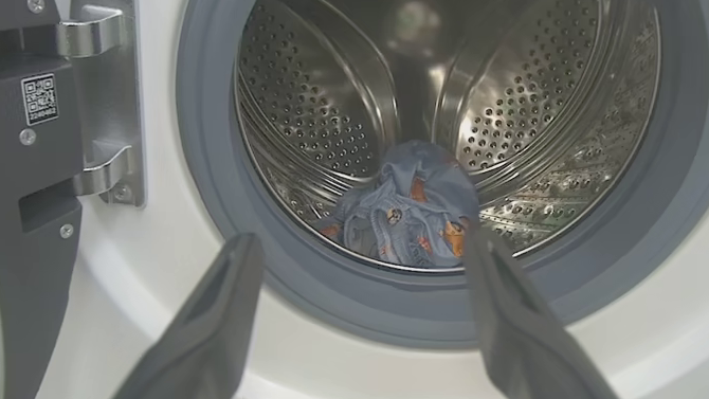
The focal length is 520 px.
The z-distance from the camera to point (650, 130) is 12.9 in.
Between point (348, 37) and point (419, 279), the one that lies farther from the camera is point (348, 37).
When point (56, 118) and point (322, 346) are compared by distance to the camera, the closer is point (56, 118).
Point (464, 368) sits 15.0 in from the camera.
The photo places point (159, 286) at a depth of 13.3 in.
